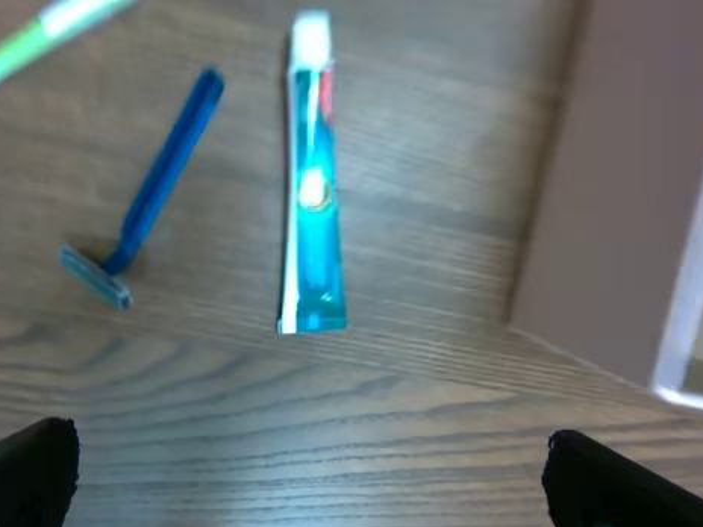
If this photo were rotated a quarter turn counterclockwise, would the blue razor located at <97, 273> end up above or below the toothpaste tube located at <312, 300>? Below.
Held up as a printed transparency and seen from its reverse side, which side of the toothpaste tube located at <312, 300> would the blue razor located at <97, 273> be on, left or right? Right.
